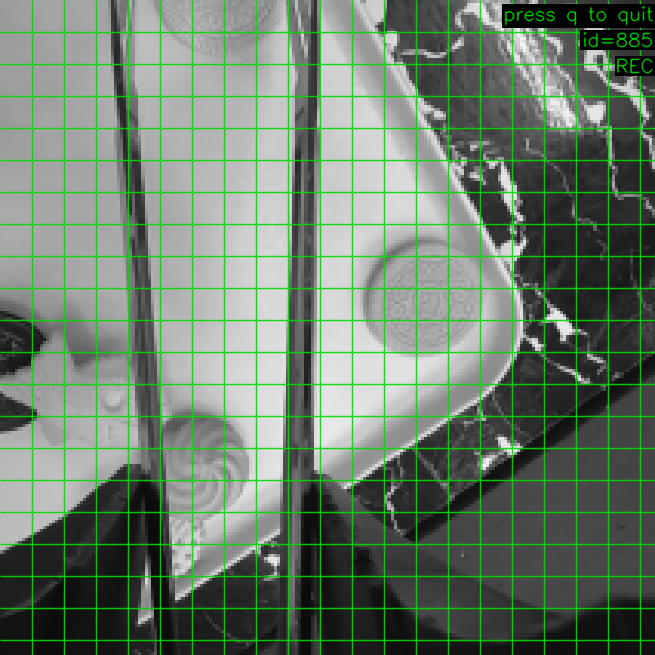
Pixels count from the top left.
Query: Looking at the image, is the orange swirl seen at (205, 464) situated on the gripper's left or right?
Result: Left
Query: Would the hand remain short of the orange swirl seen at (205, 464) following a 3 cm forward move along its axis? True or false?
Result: True
